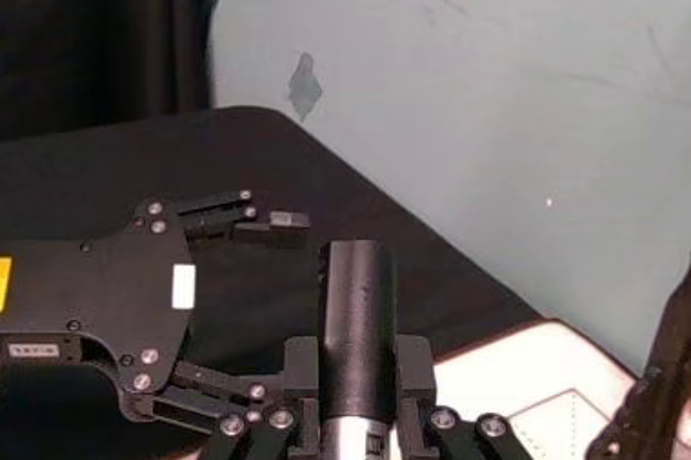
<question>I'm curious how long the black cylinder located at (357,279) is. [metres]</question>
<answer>0.038 metres.</answer>
